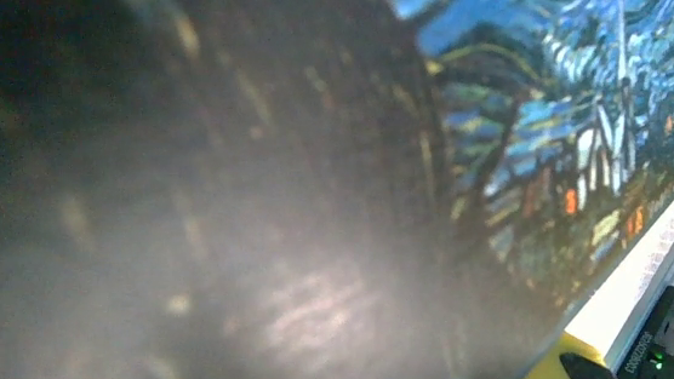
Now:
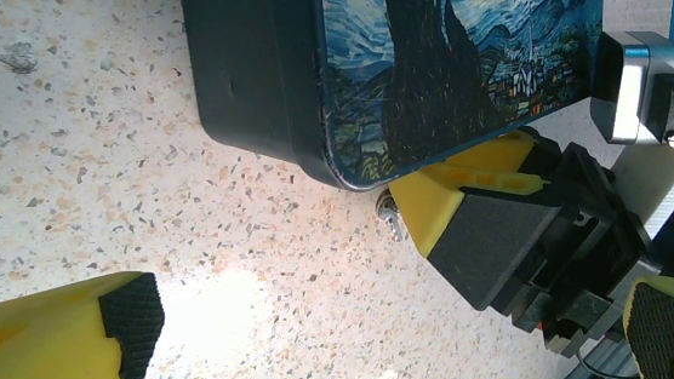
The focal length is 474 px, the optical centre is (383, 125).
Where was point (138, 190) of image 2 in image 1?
out of view
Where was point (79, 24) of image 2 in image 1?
out of view
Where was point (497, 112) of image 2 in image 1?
moved
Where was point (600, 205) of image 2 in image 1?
moved
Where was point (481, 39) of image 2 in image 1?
moved
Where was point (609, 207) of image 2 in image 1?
moved
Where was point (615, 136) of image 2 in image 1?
moved
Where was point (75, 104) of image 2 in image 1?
out of view
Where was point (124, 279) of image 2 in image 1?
on the gripper
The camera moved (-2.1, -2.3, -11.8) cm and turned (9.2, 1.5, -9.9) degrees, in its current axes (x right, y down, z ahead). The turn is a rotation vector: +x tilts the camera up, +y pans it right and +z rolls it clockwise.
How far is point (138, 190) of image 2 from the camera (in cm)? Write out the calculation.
Match in image 1: out of view, so can't triangulate
Estimated depth ~ 15.4 cm
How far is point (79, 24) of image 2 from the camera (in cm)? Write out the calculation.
Match in image 1: out of view, so can't triangulate
Estimated depth ~ 13.7 cm
